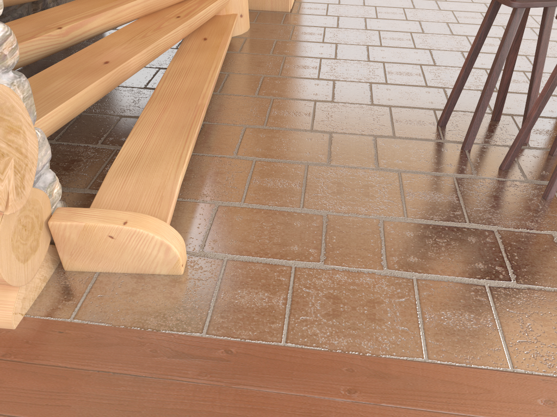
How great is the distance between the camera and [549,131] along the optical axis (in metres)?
3.12

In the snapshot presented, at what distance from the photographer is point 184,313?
1.88 meters

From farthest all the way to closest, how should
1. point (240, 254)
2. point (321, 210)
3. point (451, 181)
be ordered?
point (451, 181), point (321, 210), point (240, 254)

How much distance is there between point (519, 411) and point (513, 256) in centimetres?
79

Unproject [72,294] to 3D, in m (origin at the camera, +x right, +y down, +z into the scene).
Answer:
(-0.83, 0.35, 1.95)

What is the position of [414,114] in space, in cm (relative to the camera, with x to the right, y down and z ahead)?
(92, -63, 326)

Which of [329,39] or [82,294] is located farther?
[329,39]

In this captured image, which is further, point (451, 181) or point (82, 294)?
point (451, 181)

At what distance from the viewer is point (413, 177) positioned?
2667mm

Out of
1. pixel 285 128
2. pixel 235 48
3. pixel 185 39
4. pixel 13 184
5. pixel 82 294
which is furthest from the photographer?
pixel 235 48

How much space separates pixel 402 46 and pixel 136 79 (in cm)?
231

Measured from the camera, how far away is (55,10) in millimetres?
3049

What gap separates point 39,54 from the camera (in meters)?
2.74

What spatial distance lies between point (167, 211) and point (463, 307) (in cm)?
128

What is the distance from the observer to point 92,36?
3095 mm

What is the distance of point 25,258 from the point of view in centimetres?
177

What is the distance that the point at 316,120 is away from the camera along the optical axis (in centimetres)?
317

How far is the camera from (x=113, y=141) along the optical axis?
2896 mm

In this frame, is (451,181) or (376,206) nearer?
(376,206)

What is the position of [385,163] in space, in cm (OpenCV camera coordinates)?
(61, -26, 277)

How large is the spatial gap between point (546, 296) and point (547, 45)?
4.77 ft

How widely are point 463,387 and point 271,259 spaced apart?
0.90 meters

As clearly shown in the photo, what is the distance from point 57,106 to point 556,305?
2.32 m
